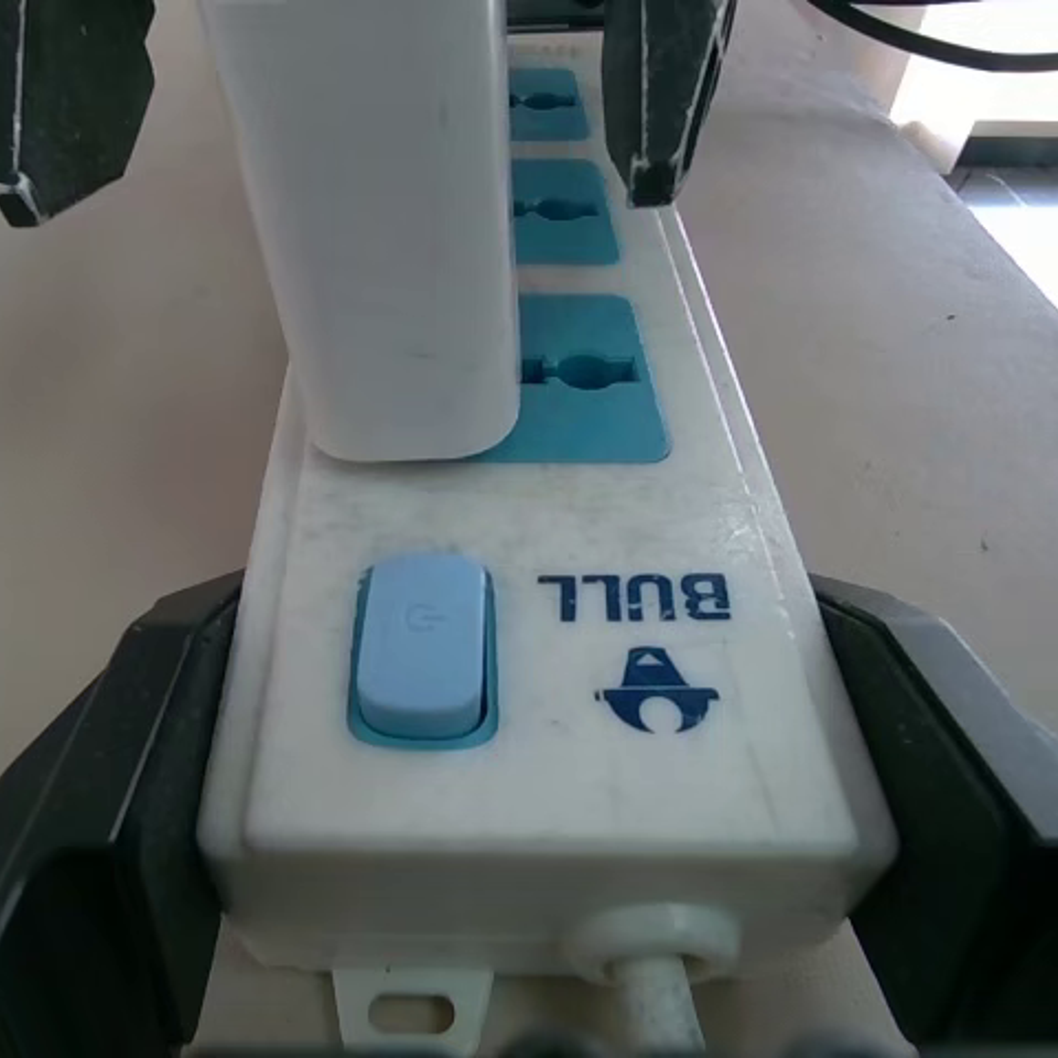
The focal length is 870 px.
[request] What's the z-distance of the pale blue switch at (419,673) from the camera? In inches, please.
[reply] 3.0
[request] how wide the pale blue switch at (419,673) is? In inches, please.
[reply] 0.4
